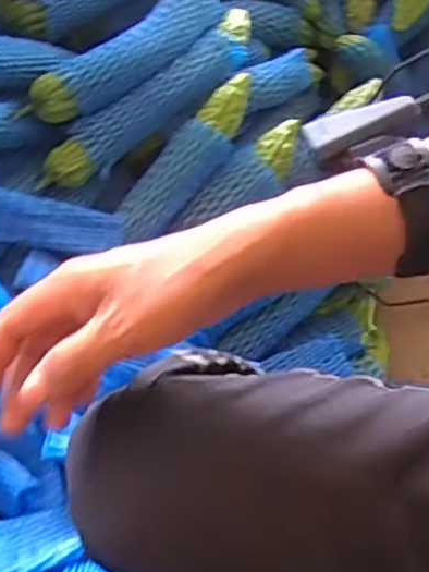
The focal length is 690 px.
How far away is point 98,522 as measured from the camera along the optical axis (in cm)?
41.3

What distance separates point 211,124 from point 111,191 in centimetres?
15.5

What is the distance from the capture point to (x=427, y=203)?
1.302ft

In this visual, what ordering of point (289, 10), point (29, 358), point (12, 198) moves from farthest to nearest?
point (289, 10), point (12, 198), point (29, 358)

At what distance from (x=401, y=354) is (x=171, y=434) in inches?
22.45

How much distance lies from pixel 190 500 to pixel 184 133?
1.497 feet

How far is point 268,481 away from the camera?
42.0 cm

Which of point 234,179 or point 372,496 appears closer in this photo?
point 372,496

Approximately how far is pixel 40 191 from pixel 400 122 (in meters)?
0.43

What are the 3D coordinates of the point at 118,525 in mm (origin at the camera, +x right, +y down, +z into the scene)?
(-56, 135, 413)

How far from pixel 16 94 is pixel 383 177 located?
1.492 feet

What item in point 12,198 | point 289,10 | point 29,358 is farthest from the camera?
point 289,10

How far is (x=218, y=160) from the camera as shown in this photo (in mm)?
785

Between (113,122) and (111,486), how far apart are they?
0.43 m

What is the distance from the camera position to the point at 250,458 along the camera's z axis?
1.380 feet

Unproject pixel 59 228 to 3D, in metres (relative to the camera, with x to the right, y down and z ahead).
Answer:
(-0.161, -0.061, 0.708)

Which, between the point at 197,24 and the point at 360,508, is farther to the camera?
the point at 197,24

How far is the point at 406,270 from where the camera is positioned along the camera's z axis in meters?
0.42

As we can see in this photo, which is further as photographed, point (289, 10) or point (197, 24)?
point (289, 10)

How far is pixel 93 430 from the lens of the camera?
427 mm

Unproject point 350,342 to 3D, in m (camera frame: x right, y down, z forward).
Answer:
(0.164, 0.066, 0.855)

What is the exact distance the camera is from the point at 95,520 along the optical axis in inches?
16.25

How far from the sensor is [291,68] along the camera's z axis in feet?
2.76
